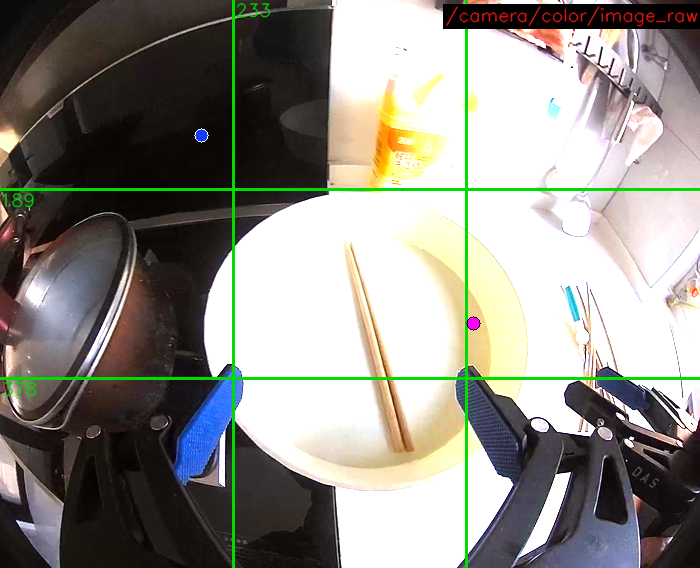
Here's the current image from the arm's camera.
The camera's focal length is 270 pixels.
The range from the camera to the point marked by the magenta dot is 27.3 centimetres.
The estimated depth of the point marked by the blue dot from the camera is 26.9 centimetres.
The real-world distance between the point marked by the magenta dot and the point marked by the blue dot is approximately 40.8 centimetres.
